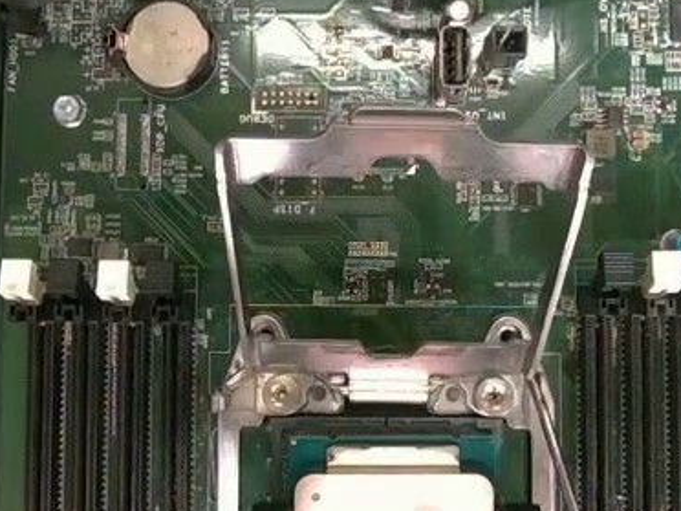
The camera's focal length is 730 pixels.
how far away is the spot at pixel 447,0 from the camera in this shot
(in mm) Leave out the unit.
169

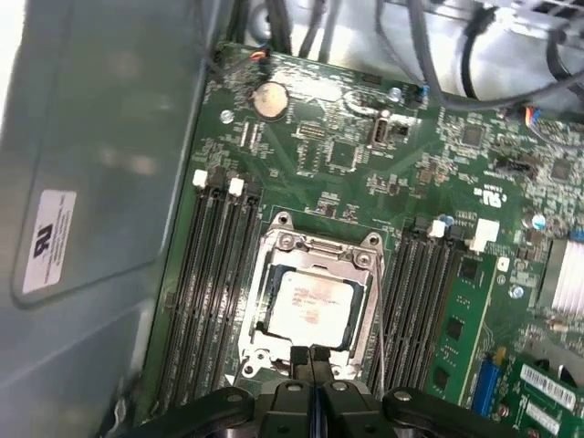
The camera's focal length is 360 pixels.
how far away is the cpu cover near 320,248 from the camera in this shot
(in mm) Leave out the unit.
212

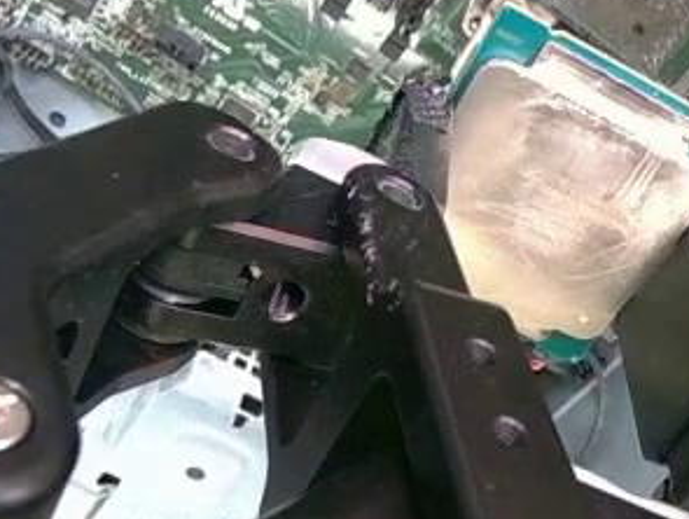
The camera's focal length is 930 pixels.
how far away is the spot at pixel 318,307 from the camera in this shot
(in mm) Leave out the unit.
110

